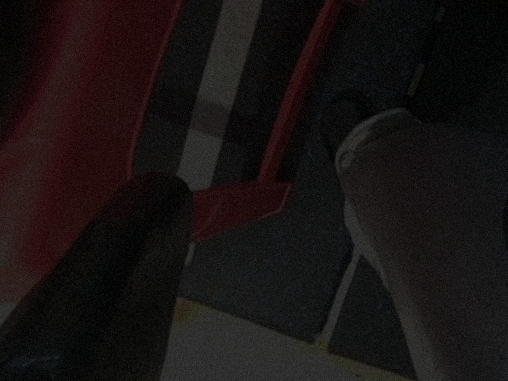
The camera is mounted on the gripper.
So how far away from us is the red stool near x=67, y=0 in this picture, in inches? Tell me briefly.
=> The depth is 7.5 in.
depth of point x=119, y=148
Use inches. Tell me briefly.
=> Roughly 9.6 in from the viewpoint.
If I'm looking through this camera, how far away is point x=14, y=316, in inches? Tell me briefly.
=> That's 2.6 in.
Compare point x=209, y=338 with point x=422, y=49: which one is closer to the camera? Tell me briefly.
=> Going with point x=422, y=49.
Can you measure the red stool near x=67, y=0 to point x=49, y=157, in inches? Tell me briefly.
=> Approximately 2.4 in.
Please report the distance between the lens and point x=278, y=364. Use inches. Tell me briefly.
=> 29.2 in, roughly.
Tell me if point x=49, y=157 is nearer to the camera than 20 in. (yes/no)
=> Yes
